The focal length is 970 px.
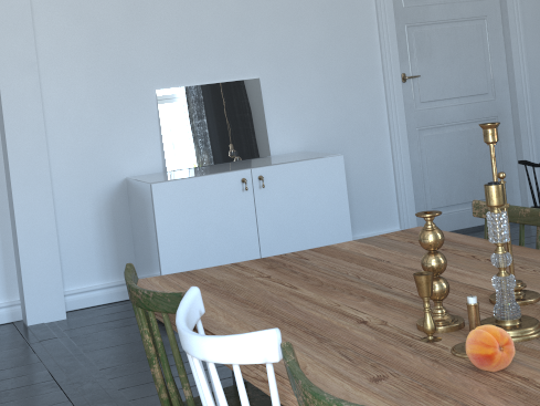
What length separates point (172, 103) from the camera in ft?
19.6

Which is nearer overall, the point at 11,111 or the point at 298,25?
the point at 11,111

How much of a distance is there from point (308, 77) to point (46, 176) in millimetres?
1855

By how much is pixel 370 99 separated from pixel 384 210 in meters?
0.76

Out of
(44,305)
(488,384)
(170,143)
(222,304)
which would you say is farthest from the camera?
(170,143)

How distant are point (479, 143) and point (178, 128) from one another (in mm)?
2272

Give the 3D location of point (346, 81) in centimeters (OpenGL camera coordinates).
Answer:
(51, 81, -645)

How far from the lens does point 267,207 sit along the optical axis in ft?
18.6

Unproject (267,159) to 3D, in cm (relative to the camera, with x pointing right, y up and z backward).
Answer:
(-2, 42, -954)

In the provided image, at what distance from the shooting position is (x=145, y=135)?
5933 mm

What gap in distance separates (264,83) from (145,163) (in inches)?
36.9

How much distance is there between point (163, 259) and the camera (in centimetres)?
546

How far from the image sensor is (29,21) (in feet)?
17.7

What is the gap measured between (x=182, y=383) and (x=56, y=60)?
372cm

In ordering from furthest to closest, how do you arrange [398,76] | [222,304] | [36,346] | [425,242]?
[398,76], [36,346], [222,304], [425,242]

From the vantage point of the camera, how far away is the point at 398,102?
6581mm

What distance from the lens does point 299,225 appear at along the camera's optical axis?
5777 mm

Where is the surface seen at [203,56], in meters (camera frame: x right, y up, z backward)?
(-0.42, 0.91, -6.04)

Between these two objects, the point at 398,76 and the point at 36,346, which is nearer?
the point at 36,346

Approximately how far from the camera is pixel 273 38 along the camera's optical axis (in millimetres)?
6215

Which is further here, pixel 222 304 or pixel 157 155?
pixel 157 155

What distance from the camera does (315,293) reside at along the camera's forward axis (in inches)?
100

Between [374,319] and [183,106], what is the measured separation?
3.91 m
